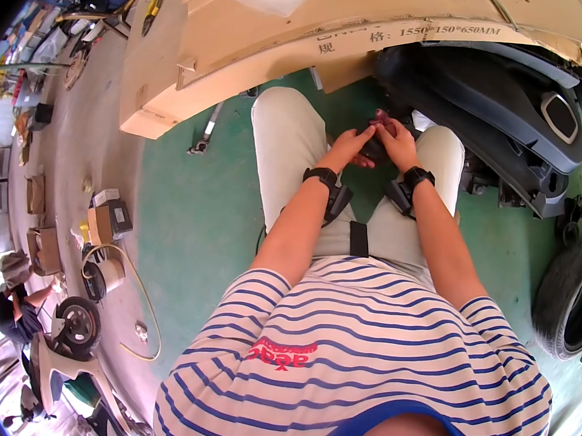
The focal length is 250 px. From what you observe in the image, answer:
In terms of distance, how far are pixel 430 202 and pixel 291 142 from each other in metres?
0.277

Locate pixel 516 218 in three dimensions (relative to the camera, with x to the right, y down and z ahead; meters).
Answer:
(0.924, -0.011, 0.733)

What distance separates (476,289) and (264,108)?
48.9 cm

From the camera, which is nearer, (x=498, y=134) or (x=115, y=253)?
(x=498, y=134)

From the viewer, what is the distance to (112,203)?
98.3 centimetres

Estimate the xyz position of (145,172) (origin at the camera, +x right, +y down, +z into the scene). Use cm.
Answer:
(-69.2, -21.6, 102.8)

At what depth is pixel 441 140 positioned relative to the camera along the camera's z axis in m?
0.473

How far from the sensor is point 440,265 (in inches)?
13.21

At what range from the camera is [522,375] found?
11.9 cm

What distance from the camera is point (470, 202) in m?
0.739

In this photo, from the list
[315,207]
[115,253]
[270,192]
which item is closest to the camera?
[315,207]

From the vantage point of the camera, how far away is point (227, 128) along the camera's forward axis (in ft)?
3.090

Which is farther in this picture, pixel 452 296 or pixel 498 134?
pixel 498 134

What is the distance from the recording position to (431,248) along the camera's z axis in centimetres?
36.9

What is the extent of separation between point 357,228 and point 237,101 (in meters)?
0.756

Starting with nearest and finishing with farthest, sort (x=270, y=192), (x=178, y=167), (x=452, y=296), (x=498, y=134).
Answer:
(x=452, y=296)
(x=270, y=192)
(x=498, y=134)
(x=178, y=167)

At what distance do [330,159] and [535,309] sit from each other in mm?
1206

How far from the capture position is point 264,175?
0.489m

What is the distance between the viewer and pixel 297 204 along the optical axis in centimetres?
38.4

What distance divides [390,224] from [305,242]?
183 mm

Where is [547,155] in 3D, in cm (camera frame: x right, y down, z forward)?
(77.4, -21.9, 44.9)

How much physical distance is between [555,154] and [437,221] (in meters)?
0.597

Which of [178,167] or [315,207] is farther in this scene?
[178,167]
